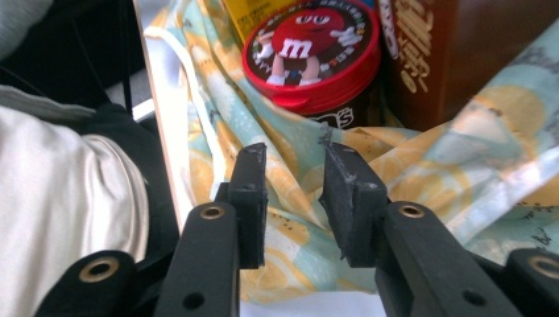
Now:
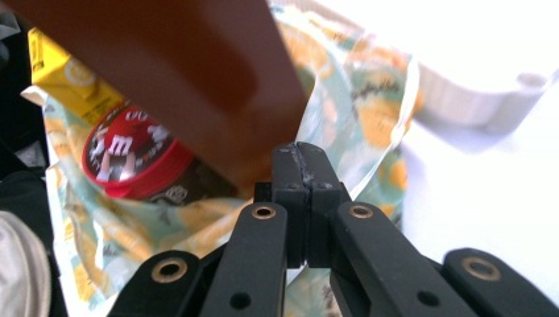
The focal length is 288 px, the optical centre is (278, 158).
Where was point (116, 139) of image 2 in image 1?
[289, 42]
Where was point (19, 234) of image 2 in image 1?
[120, 157]
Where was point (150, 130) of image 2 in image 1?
[335, 34]
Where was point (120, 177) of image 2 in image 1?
[300, 82]
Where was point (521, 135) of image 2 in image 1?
out of view
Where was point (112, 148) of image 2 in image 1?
[285, 51]
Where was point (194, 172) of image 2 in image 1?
[368, 95]
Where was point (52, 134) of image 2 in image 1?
[194, 41]
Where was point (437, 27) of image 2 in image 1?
out of view
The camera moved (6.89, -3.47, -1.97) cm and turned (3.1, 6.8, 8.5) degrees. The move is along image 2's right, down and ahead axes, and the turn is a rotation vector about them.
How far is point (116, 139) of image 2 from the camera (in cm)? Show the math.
Match in image 1: (289, 42)
Lens distortion: small
Corrected for the turn = (289, 42) rotated by (-3.1, -6.8, -8.5) degrees = (239, 61)
Parallax in x = 239 - 116 = 123 px
Pixels from centre = 239 - 278 = -39 px
Depth = (focal length × move right - pixels from centre × move ahead) / parallax = (288 × 6.89 - (-39) × (-1.97)) / 123 = (1984.32 - 76.83) / 123 = 1907.49 / 123 = 15.5 cm
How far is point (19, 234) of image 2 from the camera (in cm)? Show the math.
Match in image 1: (120, 157)
Lens distortion: small
Corrected for the turn = (120, 157) rotated by (-3.1, -6.8, -8.5) degrees = (75, 201)
Parallax in x = 75 - 19 = 56 px
Pixels from centre = 75 - 278 = -203 px
Depth = (focal length × move right - pixels from centre × move ahead) / parallax = (288 × 6.89 - (-203) × (-1.97)) / 56 = (1984.32 - 399.91) / 56 = 1584.41 / 56 = 28.3 cm
